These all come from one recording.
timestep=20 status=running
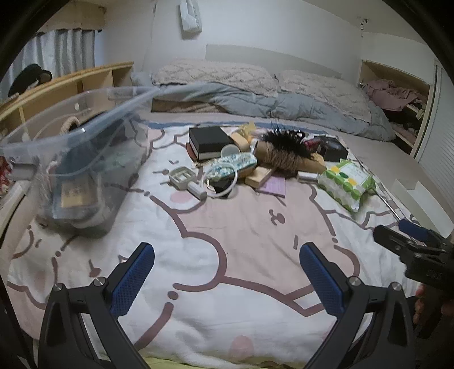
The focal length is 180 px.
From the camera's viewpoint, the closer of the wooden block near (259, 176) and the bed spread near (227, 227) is the bed spread.
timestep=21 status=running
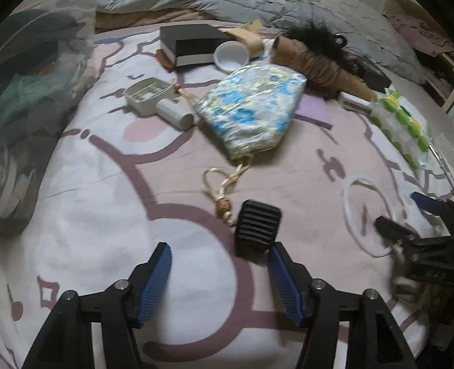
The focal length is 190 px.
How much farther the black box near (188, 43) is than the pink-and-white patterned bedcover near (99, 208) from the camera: 89 millimeters.
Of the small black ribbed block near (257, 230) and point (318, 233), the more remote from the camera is point (318, 233).
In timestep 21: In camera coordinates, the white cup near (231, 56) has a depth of 238 millimeters.
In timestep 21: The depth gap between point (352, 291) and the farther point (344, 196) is 47 millimeters.
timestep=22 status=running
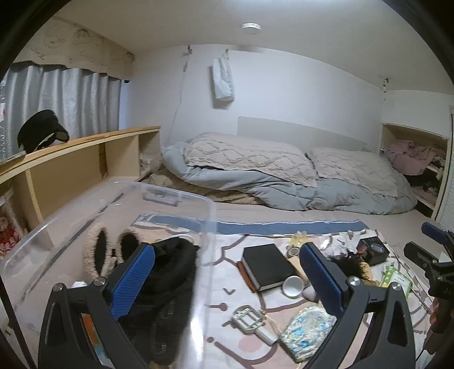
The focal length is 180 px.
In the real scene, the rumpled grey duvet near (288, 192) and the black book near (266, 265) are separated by 491 millimeters, point to point.
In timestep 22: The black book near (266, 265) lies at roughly 376 millimeters from the camera.
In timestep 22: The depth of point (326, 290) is 69 millimeters.
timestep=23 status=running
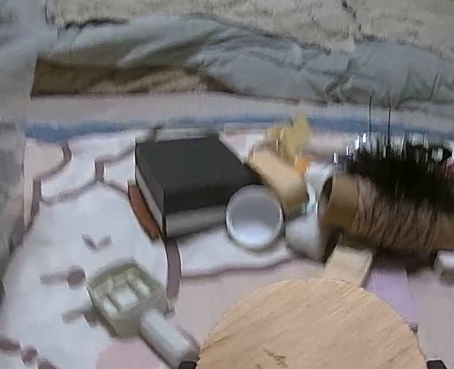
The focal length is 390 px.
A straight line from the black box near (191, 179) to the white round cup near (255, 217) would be 67 millimeters long.
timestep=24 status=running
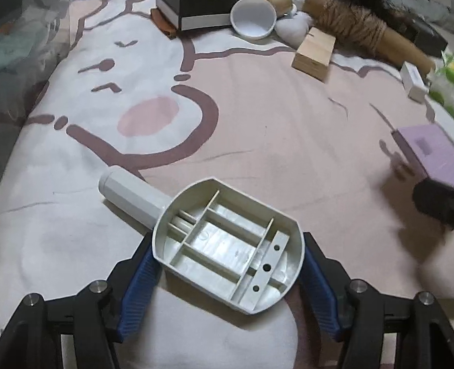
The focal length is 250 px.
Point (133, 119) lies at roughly 165 millimeters from the camera.
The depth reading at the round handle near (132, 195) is 116 millimeters.
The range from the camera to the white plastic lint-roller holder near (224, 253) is 105 millimeters.
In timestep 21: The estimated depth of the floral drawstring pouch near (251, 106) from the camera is 153 millimeters.
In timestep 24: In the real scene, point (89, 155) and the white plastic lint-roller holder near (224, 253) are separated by 111 millimeters, point to point.
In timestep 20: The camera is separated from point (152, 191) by 346 millimeters.
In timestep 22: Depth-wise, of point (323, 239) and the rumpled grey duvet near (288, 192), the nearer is point (323, 239).
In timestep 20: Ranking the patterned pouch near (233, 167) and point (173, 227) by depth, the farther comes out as the patterned pouch near (233, 167).
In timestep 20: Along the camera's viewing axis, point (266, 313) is 165 millimeters out.
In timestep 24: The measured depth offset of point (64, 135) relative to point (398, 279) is 49 millimeters.
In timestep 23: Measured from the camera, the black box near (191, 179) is 351 millimeters away.
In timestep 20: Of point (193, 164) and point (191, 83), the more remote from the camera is point (191, 83).
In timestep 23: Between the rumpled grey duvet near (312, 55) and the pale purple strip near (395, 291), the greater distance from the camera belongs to the rumpled grey duvet.
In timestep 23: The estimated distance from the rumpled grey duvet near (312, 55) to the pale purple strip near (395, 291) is 611 millimeters.
